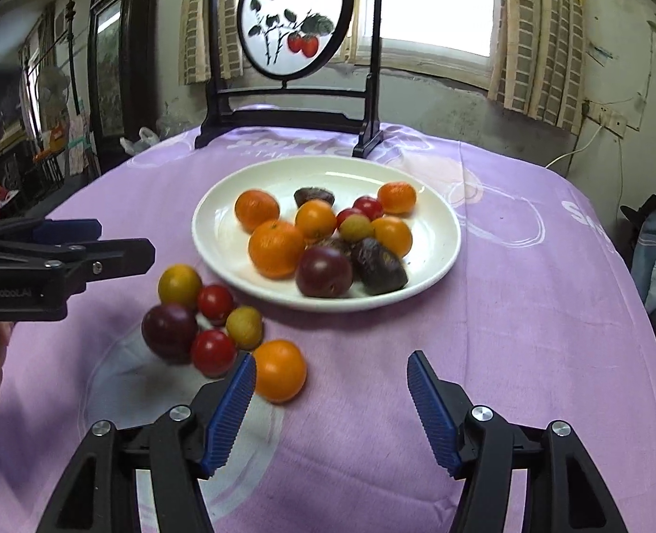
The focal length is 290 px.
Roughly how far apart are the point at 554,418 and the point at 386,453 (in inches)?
4.86

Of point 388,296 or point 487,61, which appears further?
point 487,61

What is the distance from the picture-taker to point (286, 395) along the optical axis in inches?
5.82

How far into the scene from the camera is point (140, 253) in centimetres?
12.4

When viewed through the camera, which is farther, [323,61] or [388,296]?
[323,61]

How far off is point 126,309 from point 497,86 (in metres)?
1.043

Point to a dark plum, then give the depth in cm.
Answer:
(169, 331), 16.0 cm

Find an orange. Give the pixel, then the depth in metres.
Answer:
[280, 370], 0.148 metres

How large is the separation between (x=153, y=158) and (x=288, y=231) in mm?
438

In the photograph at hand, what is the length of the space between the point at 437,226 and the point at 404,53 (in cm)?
94.1

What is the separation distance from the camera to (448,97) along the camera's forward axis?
2.811ft

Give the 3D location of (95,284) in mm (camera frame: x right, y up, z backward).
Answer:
(-241, -15, -229)

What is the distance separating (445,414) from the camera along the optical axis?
0.074m

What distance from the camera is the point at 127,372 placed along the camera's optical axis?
0.539ft

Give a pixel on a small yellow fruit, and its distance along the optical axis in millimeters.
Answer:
[244,326], 179 millimeters

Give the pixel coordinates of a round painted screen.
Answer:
(296,22)

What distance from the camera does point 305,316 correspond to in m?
0.210

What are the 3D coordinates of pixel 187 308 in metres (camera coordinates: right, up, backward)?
(-0.101, -0.029, -0.191)

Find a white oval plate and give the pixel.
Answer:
(218, 249)

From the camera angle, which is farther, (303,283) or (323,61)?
(323,61)

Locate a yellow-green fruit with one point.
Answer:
[180,285]

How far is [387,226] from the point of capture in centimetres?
23.7

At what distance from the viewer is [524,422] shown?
137 mm
